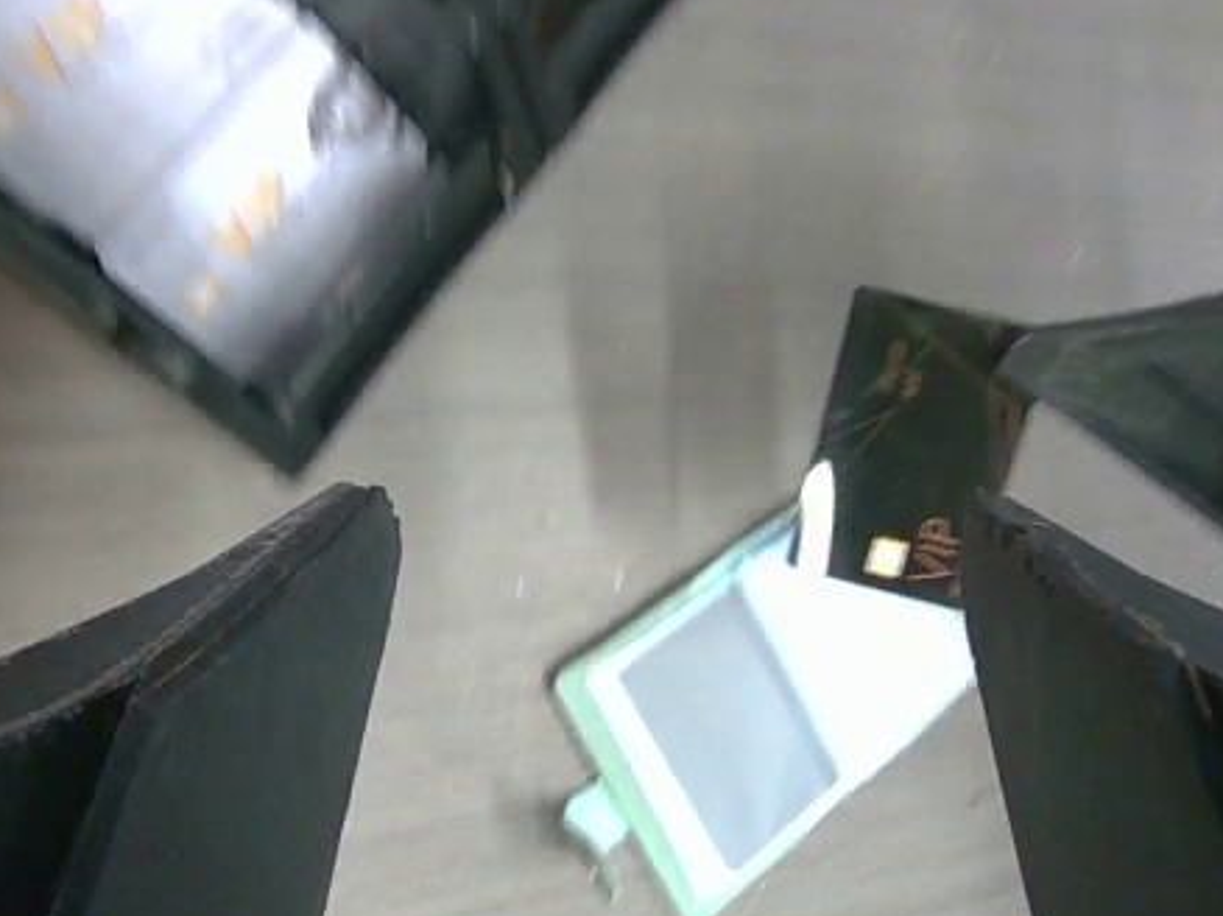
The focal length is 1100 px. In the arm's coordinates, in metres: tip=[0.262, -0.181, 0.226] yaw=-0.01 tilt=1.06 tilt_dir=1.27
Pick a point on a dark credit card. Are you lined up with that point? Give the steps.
Dark credit card: at (917, 423)
Where the gripper would land if lowered straight down: (365, 510)
Offset right in the image ≈ 0.119 m
Offset up in the image ≈ 0.023 m
Image right, in the arm's axes = (cos(yaw), sin(yaw)) = (cos(-0.01), sin(-0.01)) = (1.000, -0.010)
Image up, in the arm's axes = (-sin(yaw), cos(yaw)) = (0.010, 1.000)
Move = offset right × image right + offset up × image up = 0.119 × (1.000, -0.010) + 0.023 × (0.010, 1.000) = (0.119, 0.022) m
Goal = tip + move = (0.262, -0.181) + (0.119, 0.022) = (0.381, -0.159) m
Distance to move = √(0.119² + 0.022²) = 0.121 m
Lined up (within 0.02 m)? 0.121 ≥ 0.02, so no
